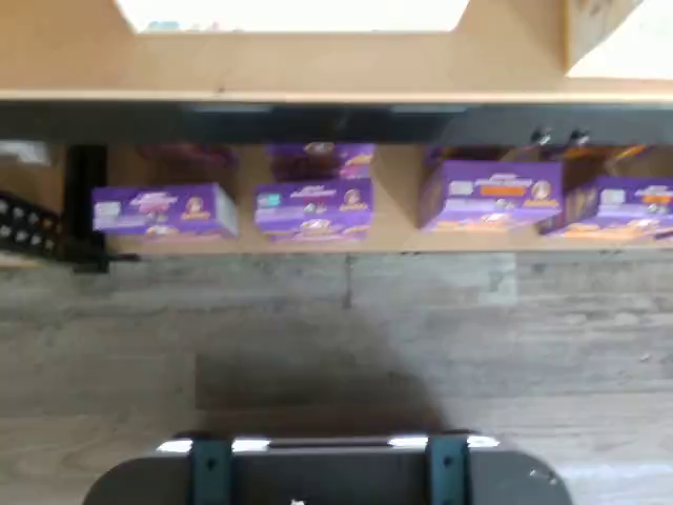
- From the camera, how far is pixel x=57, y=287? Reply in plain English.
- Pixel x=57, y=287 appears at a camera distance of 0.989 m.
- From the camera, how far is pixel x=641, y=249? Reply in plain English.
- Pixel x=641, y=249 appears at a camera distance of 1.008 m.
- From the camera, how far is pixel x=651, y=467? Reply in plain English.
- Pixel x=651, y=467 appears at a camera distance of 0.983 m.
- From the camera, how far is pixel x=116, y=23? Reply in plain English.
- Pixel x=116, y=23 appears at a camera distance of 0.284 m.
